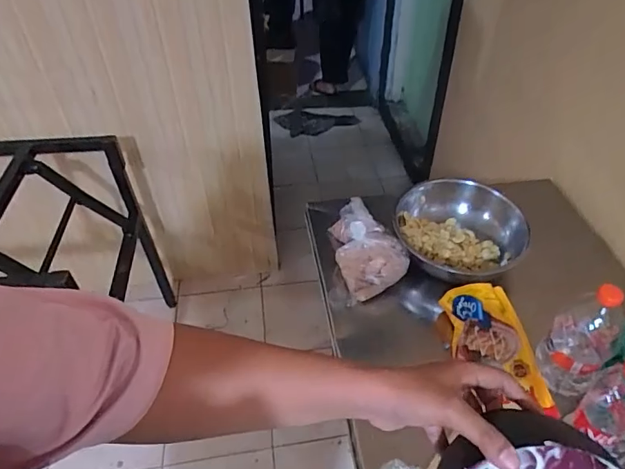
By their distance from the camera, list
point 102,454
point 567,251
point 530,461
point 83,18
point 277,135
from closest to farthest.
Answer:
point 530,461 → point 567,251 → point 83,18 → point 102,454 → point 277,135

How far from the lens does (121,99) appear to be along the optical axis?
52.10 inches

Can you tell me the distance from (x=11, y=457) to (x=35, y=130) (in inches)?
47.66

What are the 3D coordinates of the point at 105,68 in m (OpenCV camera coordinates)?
(-0.548, -0.441, 1.288)

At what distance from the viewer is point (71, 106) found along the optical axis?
130.7cm

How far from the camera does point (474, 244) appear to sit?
37.09 inches

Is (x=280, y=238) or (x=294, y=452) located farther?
(x=280, y=238)

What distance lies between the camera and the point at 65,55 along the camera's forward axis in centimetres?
124.1

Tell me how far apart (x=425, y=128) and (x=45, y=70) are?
1716 mm

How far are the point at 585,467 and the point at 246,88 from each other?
4.174ft

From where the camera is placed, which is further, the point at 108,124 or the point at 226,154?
the point at 226,154

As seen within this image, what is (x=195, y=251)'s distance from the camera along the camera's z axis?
5.761ft

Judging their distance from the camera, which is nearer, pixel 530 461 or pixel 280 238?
pixel 530 461

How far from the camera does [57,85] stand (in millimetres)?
1275

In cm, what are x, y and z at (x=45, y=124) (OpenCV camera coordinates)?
(-70.9, -29.4, 130.9)

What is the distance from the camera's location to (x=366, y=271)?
2.726ft

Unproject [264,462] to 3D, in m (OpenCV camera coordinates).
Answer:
(-0.134, 0.644, 1.332)

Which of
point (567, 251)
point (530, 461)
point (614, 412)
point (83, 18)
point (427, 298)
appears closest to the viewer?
point (530, 461)

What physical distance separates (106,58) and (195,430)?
1181mm

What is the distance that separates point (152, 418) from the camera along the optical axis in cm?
35.8

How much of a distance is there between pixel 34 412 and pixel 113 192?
1.326 m

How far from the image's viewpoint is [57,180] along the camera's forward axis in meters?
1.227

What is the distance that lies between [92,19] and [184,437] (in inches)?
46.72
